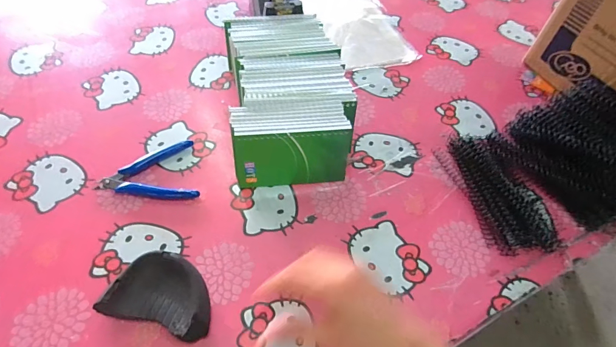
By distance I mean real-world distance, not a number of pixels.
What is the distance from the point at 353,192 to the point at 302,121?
0.112 m

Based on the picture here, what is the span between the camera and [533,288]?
1.313 feet

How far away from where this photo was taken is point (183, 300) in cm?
35.0

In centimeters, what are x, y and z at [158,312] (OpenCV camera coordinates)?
(-14.3, 13.1, 34.7)

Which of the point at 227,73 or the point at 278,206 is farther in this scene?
the point at 227,73

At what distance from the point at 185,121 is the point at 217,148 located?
0.069m

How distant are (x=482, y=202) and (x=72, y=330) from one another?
0.455 metres

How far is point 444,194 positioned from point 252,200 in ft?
0.780

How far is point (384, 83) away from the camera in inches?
22.37

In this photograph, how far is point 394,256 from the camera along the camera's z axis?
0.409 meters

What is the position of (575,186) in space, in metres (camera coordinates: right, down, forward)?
(0.317, 0.014, 0.442)

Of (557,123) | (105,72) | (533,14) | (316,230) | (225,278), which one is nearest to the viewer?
(225,278)

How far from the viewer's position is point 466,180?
461 mm

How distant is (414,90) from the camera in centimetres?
56.2

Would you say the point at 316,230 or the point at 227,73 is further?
the point at 227,73

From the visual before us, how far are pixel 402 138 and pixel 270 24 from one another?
9.86 inches

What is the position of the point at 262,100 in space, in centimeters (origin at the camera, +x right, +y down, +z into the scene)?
(-5.5, -8.7, 42.1)

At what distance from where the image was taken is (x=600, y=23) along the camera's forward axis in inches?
19.36

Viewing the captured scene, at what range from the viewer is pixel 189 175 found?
448mm

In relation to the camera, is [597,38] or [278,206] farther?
[597,38]

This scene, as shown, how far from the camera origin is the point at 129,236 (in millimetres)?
399

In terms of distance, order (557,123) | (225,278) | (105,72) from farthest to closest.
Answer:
(105,72), (557,123), (225,278)

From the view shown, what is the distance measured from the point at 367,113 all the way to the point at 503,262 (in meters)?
0.255
